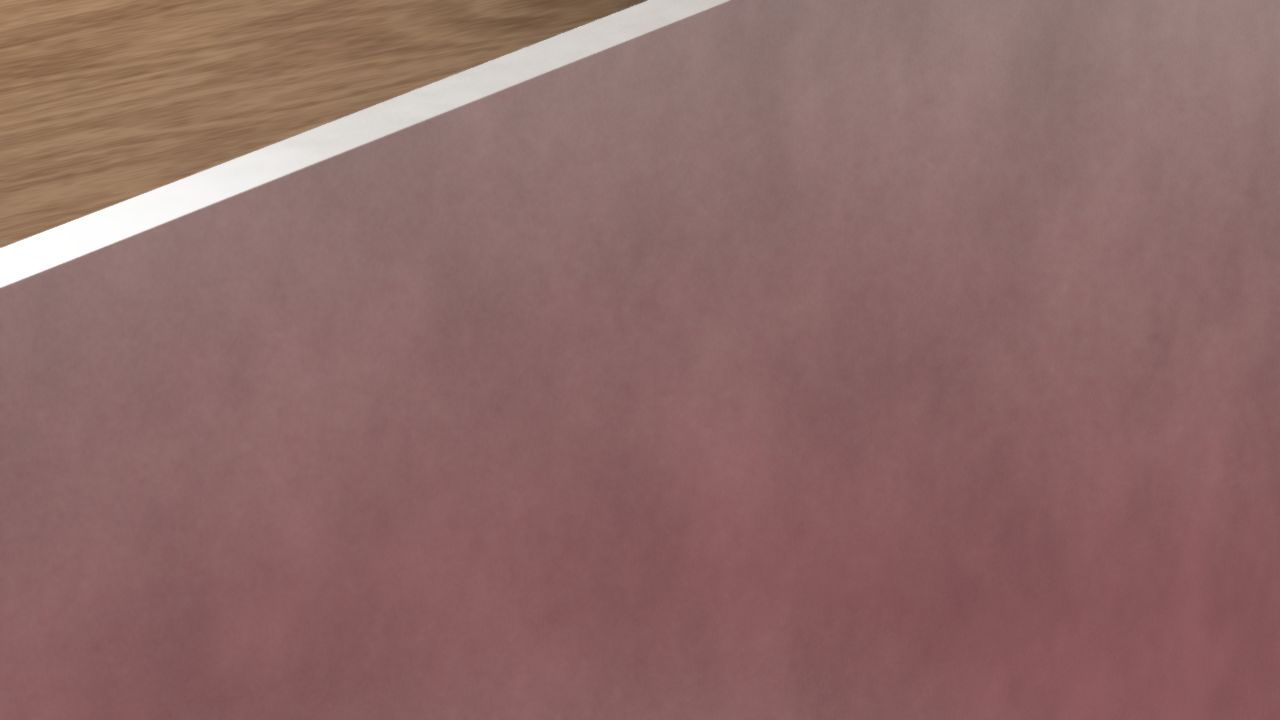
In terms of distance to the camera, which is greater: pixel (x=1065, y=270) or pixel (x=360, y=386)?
pixel (x=1065, y=270)
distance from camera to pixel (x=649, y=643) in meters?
1.17
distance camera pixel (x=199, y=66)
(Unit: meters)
1.77
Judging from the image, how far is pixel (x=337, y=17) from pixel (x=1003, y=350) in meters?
0.56
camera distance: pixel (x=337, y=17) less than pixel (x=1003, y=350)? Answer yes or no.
No.
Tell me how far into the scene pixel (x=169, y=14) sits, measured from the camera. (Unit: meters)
1.76
